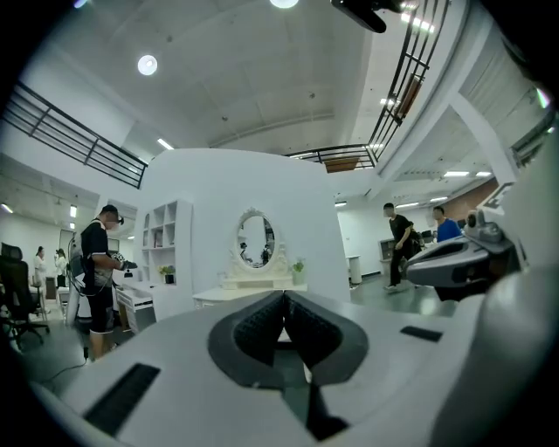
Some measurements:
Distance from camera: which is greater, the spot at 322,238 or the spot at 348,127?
spot at 348,127
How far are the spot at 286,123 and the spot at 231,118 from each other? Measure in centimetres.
205
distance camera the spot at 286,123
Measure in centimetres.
435
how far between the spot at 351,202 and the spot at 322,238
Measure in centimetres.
324
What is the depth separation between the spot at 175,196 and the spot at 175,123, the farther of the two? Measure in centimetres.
130
